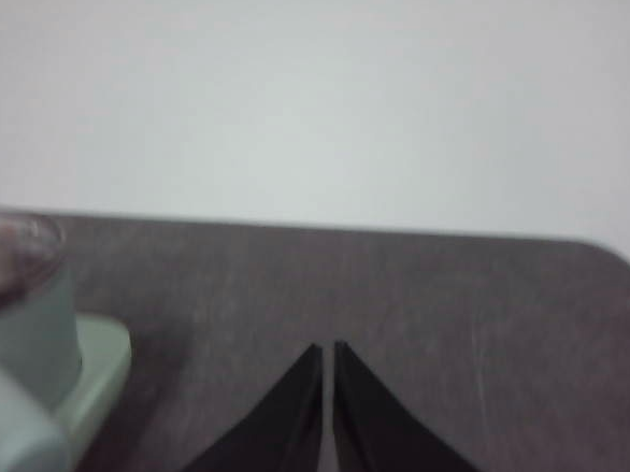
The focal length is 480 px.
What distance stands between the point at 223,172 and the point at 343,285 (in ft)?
0.915

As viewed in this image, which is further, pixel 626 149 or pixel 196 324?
pixel 626 149

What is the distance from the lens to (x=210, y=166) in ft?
2.390

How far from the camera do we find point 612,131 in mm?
682

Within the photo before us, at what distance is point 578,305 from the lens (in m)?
0.556

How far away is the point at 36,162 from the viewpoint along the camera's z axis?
0.740 meters

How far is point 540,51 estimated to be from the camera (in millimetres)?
652

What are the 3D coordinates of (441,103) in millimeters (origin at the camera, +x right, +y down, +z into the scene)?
(177, -186, 681)

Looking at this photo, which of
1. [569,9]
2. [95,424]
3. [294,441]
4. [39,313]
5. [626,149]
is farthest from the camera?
[626,149]

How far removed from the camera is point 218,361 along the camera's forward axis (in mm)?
427

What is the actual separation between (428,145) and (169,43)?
0.387 metres

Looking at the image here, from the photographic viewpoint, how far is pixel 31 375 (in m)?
0.265

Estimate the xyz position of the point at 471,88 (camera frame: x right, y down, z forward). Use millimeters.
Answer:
(216, -204, 672)

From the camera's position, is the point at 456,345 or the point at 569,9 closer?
the point at 456,345

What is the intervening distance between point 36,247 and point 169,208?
0.452 metres

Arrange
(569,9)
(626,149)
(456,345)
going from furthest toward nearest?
1. (626,149)
2. (569,9)
3. (456,345)

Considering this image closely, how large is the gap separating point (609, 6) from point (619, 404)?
51.4cm

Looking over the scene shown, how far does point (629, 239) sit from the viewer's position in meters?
0.734

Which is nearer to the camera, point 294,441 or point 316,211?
point 294,441

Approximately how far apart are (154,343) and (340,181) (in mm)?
379

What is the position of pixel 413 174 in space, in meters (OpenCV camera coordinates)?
(0.146, -0.091, 0.716)

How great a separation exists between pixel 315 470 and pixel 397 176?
2.090 feet

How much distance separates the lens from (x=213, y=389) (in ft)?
1.290
